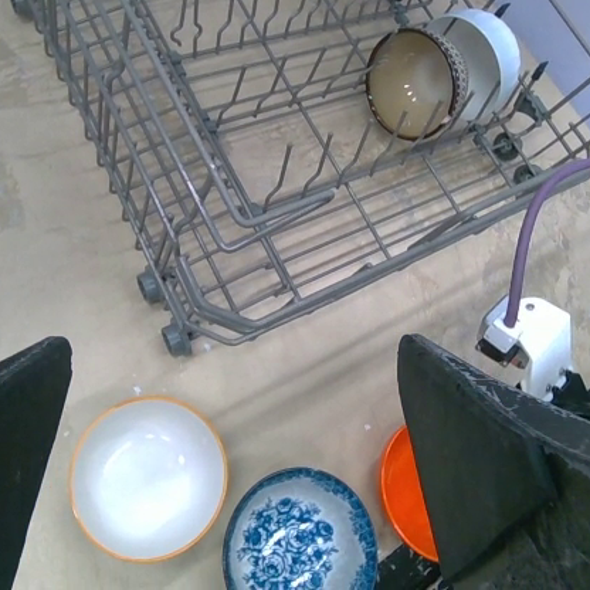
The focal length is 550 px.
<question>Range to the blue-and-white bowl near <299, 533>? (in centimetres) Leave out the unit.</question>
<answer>44.8</answer>
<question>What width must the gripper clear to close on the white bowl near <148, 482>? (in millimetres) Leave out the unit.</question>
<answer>113</answer>
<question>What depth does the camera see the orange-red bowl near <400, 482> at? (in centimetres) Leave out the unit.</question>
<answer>46.8</answer>
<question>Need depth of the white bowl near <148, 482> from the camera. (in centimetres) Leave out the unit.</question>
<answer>42.9</answer>
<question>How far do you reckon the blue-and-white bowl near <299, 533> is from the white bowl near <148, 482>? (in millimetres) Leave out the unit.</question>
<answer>131</answer>
